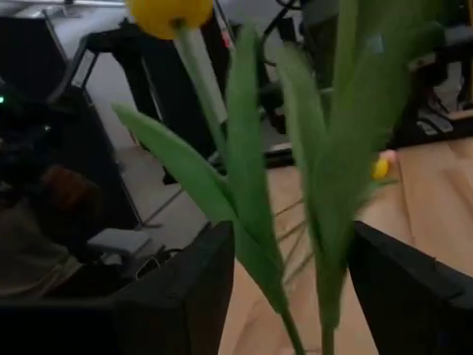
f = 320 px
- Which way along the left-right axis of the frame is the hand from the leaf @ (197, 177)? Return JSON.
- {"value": "right"}
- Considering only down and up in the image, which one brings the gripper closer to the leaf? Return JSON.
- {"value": "up"}
